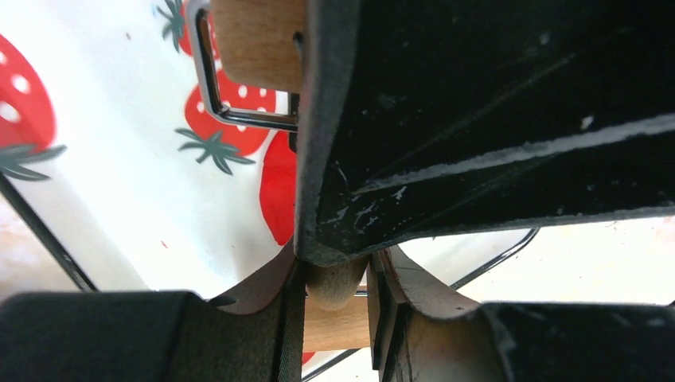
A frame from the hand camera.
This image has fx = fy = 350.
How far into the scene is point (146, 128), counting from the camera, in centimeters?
18.6 cm or so.
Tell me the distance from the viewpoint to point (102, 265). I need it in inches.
I'd estimate 7.6 in.
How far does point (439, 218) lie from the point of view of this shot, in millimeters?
That's 74 mm.
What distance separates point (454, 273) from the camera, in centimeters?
23.1 cm or so.
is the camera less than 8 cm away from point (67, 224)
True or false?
false
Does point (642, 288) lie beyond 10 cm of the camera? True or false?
true
